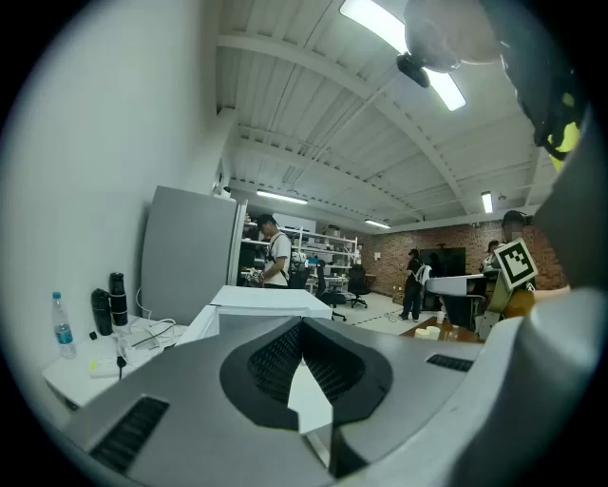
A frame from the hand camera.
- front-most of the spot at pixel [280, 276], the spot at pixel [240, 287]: The spot at pixel [240, 287].
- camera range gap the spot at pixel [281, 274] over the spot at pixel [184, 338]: 127.6 cm.
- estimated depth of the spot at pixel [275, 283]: 147.6 cm.
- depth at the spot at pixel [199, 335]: 24.4 cm.
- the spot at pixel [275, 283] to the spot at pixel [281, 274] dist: 12.6 cm.
